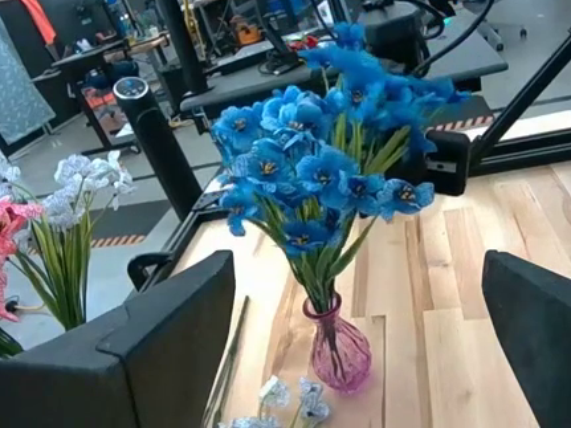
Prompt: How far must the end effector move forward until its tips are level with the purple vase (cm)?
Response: 23.7 cm

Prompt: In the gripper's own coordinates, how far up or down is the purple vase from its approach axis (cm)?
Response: 23.3 cm down

